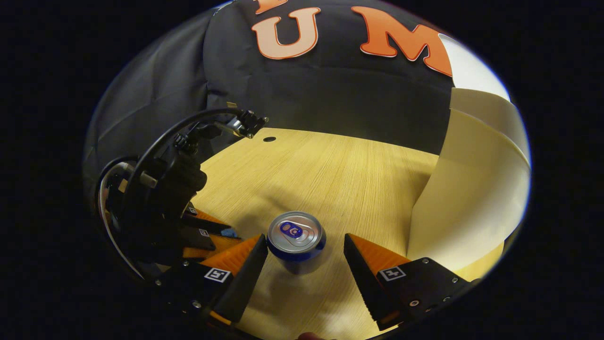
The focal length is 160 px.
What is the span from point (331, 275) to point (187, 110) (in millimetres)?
706

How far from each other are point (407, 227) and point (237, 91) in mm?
816

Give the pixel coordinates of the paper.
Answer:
(230, 232)

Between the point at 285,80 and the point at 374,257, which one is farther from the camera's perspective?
the point at 285,80

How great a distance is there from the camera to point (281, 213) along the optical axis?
0.294 m

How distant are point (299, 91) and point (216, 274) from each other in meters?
0.642

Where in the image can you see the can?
(297,234)

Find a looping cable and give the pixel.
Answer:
[155, 146]

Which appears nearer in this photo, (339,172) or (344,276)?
(344,276)

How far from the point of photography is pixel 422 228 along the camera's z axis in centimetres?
16.4

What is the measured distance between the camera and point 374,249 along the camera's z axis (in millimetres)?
106

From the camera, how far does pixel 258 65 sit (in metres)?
0.473

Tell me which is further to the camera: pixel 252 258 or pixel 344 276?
pixel 344 276

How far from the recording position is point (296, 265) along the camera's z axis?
195 millimetres

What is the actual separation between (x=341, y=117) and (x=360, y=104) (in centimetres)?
10.3

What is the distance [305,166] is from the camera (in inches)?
17.07

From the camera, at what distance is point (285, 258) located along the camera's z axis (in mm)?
126

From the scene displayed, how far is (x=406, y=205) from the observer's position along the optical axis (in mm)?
272

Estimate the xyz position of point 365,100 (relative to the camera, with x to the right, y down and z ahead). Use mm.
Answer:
(221, -295, 437)

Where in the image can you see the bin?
[471,189]

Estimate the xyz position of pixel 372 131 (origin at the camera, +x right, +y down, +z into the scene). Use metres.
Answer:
(0.271, -0.189, 0.527)
